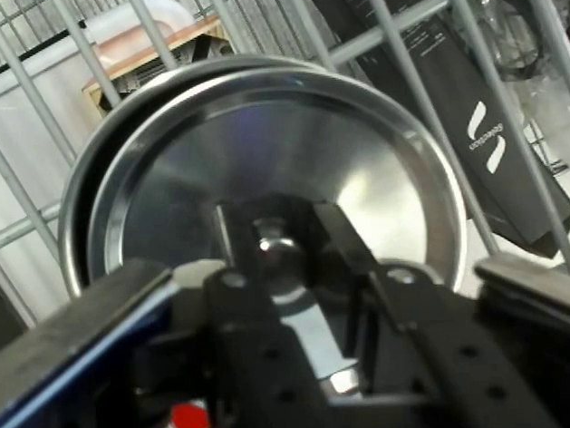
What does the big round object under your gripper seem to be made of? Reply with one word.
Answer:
Metal
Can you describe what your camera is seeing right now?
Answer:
A black gripper is reaching over a round, shiny silver lid with a knob in the middle, with wire racks, a black box and other items behind it.
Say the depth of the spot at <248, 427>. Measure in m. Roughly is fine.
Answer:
About 0.08 m from the camera.
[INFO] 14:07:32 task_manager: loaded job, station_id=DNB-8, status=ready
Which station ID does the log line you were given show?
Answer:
Station DNB-8
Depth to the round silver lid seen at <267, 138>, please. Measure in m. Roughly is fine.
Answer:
Approximately 0.18 m.
